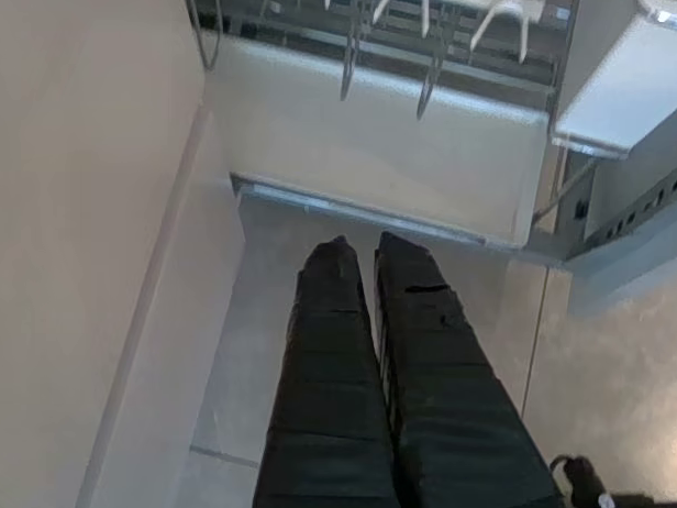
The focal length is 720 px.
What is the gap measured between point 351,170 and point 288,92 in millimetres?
105

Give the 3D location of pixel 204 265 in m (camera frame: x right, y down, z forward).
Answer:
(-0.114, 0.010, 0.602)

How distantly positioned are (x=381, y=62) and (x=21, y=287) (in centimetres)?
57.2

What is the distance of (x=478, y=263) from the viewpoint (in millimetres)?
907

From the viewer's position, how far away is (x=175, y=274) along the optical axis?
48.3 cm

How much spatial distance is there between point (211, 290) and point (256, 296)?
21.0 cm

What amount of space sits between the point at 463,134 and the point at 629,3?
0.36 metres

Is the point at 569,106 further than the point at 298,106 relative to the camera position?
No

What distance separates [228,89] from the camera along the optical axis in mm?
748

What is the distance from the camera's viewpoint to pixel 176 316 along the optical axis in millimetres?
509

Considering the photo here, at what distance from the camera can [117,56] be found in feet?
1.01

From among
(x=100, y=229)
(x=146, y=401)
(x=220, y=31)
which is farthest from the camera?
(x=220, y=31)

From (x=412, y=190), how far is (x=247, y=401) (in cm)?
31.5

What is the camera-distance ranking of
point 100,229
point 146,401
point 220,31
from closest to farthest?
1. point 100,229
2. point 146,401
3. point 220,31

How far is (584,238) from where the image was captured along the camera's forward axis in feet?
2.45

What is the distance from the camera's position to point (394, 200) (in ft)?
2.42

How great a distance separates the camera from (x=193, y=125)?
1.539ft

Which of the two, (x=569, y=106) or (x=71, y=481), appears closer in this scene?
(x=71, y=481)

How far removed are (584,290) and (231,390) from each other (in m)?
0.41

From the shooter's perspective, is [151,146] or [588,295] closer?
[151,146]

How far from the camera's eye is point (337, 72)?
75.8cm

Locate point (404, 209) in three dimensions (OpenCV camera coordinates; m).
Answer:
(0.066, -0.044, 0.737)

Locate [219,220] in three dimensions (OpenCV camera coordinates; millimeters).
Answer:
(-106, -29, 627)
